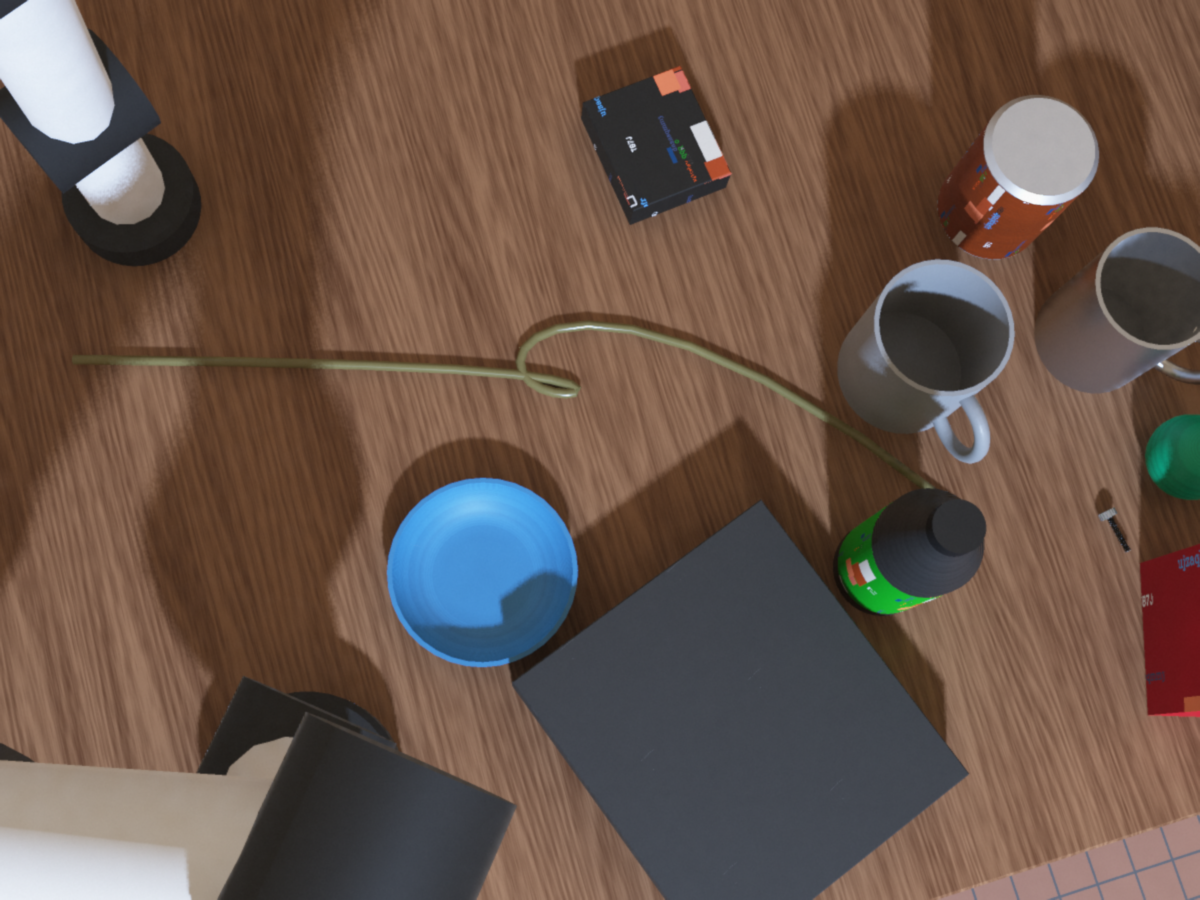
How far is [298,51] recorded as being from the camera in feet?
3.362

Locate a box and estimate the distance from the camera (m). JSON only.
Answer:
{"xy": [740, 724], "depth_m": 0.901}

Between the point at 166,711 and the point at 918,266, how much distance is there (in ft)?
1.788

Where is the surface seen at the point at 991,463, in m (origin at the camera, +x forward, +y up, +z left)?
(0.993, -0.009, -0.264)

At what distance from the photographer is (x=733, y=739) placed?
89.9cm

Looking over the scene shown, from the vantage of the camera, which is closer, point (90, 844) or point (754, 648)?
point (90, 844)

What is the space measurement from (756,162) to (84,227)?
45.2 cm

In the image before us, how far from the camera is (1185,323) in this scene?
951mm

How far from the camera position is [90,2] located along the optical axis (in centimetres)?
102.3

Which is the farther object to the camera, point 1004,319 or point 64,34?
point 1004,319

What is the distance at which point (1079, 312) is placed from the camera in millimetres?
936

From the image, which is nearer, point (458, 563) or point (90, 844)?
point (90, 844)

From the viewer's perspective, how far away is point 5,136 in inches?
39.30

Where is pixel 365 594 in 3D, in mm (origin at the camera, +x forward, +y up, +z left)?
(948, -93, 151)

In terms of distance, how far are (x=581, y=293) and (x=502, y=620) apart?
8.97 inches

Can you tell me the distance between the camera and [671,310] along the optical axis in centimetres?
100.2

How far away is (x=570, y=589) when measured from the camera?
3.070 feet

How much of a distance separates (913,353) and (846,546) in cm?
15.3
